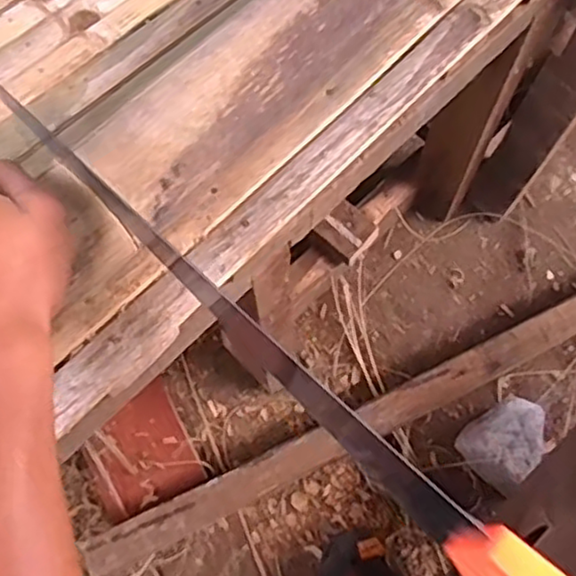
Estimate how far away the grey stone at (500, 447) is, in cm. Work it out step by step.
Opposite edges: (538, 404), (476, 474)
Actual size ≈ 11.0 cm
Size in the image = √((538 - 476)² + (474 - 404)²) = 94 px
Focal length ≈ 680 px
Depth = focal length · actual size / size in the image = 680 · 11.0 / 94 = 79.6 cm
